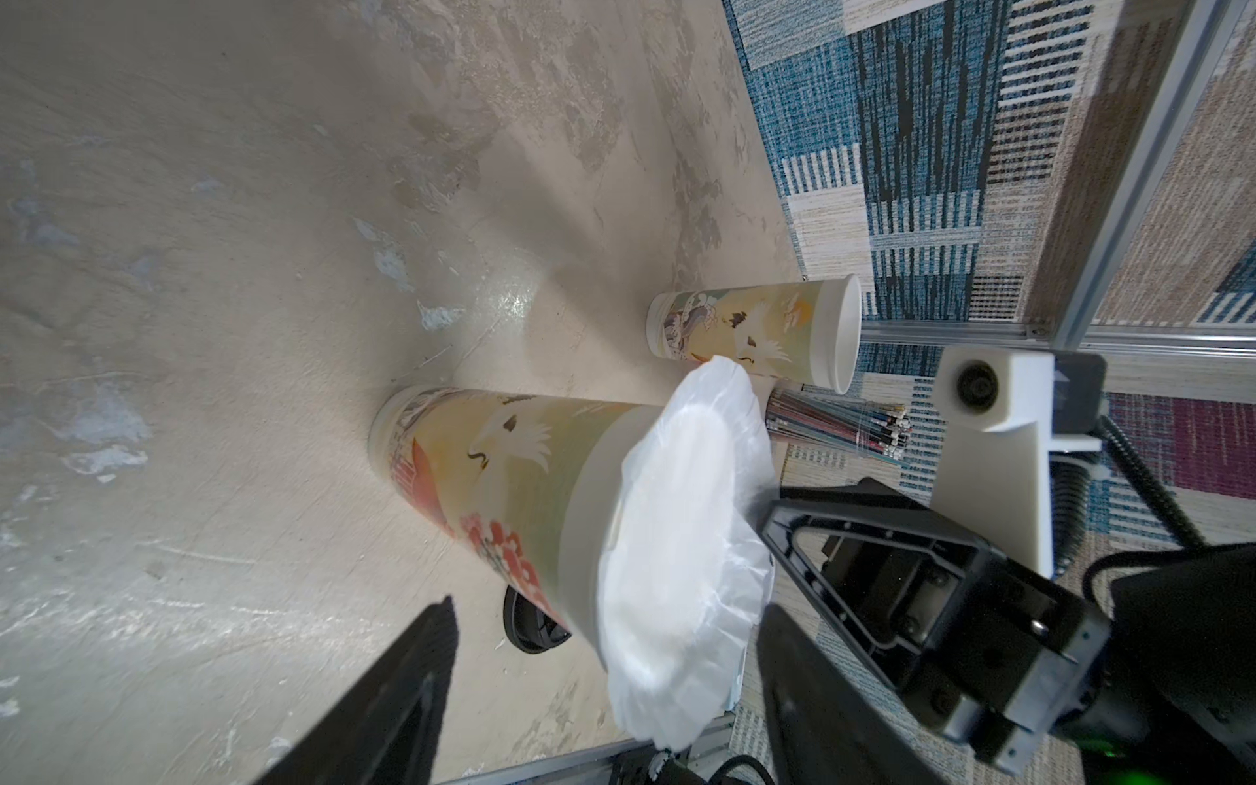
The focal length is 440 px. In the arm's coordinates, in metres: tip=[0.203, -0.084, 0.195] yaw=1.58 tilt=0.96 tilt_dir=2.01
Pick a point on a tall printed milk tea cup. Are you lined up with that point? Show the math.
Tall printed milk tea cup: pixel (517, 470)
Going straight down, the gripper lands at: (298, 467)
Gap right in the image ≈ 0.020 m
Gap up in the image ≈ 0.018 m
Image right, in the arm's axes = (cos(yaw), sin(yaw)) = (cos(1.58), sin(1.58)) = (-0.009, 1.000)
Image up, in the arm's axes = (-sin(yaw), cos(yaw)) = (-1.000, -0.009)
Move = gap right × image right + gap up × image up = 0.020 × (-0.009, 1.000) + 0.018 × (-1.000, -0.009) = (-0.018, 0.020) m
Goal = tip + move = (0.203, -0.084) + (-0.018, 0.020) = (0.185, -0.064) m
Length of the move = √((-0.018)² + 0.020²) = 0.027 m
Lined up (within 0.02 m)? 0.027 ≥ 0.02, so no
